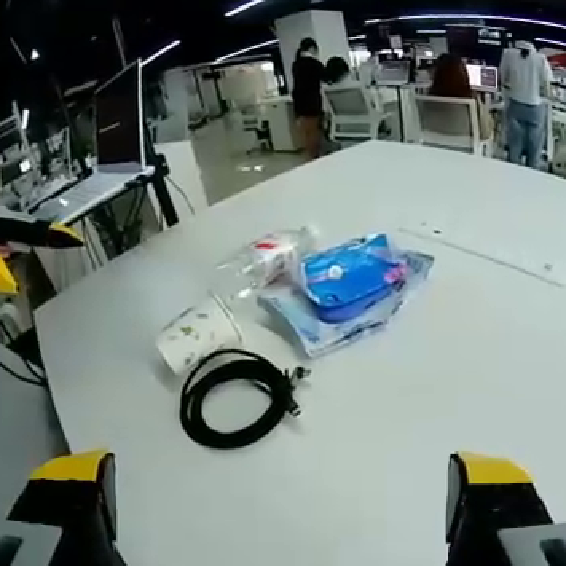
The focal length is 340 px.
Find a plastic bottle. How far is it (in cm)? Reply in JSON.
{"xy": [276, 254], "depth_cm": 44.8}
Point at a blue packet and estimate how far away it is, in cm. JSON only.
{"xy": [349, 276], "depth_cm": 41.5}
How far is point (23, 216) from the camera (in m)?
0.310
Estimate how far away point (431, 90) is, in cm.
163.5
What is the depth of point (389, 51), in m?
2.624
